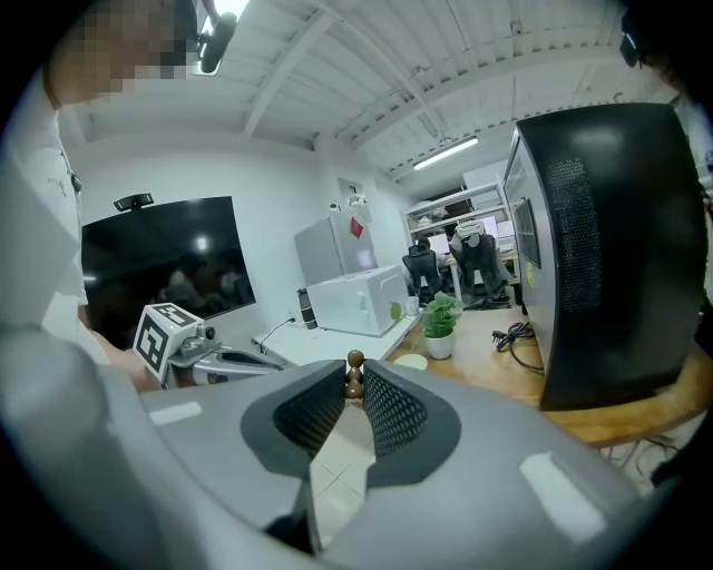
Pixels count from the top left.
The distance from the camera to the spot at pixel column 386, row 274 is 73cm.
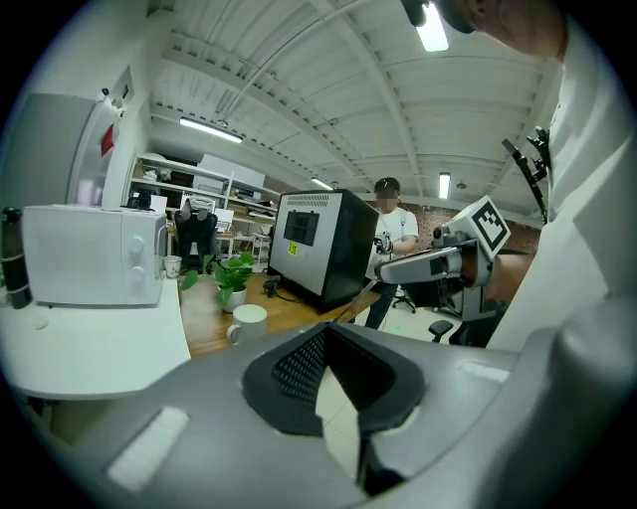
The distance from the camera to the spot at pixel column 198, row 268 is 159cm.
